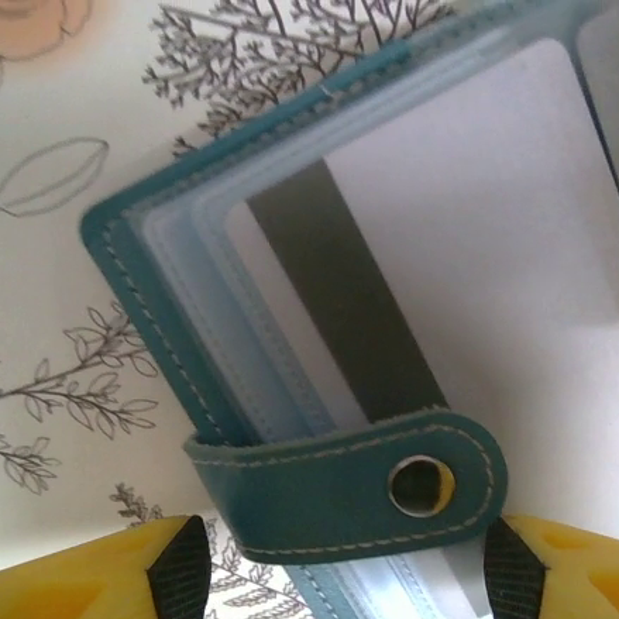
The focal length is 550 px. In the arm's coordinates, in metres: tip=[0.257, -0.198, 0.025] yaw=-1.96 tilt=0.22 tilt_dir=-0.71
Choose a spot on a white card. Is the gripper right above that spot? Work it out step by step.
White card: pixel (502, 268)
Where the gripper would land: (348, 540)
Gap right in the image ≈ 0.025 m
Gap up in the image ≈ 0.045 m
Image right, in the arm's axes = (cos(yaw), sin(yaw)) = (cos(-1.96), sin(-1.96)) = (-0.379, -0.925)
Image up, in the arm's axes = (-sin(yaw), cos(yaw)) = (0.925, -0.379)
Move = gap right × image right + gap up × image up = 0.025 × (-0.379, -0.925) + 0.045 × (0.925, -0.379) = (0.032, -0.040) m
Goal = tip + move = (0.257, -0.198) + (0.032, -0.040) = (0.289, -0.238) m
Distance to move = √(0.032² + (-0.040)²) = 0.051 m
Lined up (within 0.02 m)? 0.051 ≥ 0.02, so no
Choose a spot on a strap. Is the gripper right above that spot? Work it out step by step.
Strap: pixel (305, 494)
Where the gripper would land: (348, 540)
Gap right in the image ≈ -0.007 m
Gap up in the image ≈ 0.012 m
Image right, in the arm's axes = (cos(yaw), sin(yaw)) = (cos(-1.96), sin(-1.96)) = (-0.379, -0.925)
Image up, in the arm's axes = (-sin(yaw), cos(yaw)) = (0.925, -0.379)
Move = gap right × image right + gap up × image up = -0.007 × (-0.379, -0.925) + 0.012 × (0.925, -0.379) = (0.014, 0.002) m
Goal = tip + move = (0.257, -0.198) + (0.014, 0.002) = (0.271, -0.196) m
Distance to move = √(0.014² + 0.002²) = 0.014 m
Lined up (within 0.02 m)? 0.014 < 0.02, so yes
